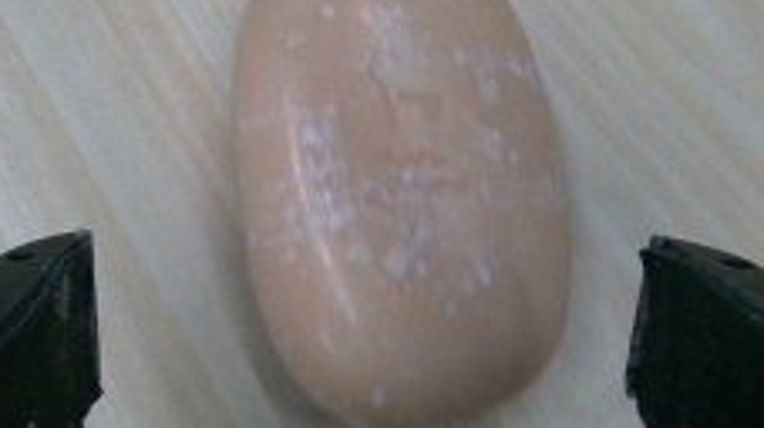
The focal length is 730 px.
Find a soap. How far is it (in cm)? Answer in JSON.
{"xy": [398, 173], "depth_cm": 12.4}
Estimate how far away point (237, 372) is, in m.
0.143
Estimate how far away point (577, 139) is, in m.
0.152
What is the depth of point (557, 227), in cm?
12.7
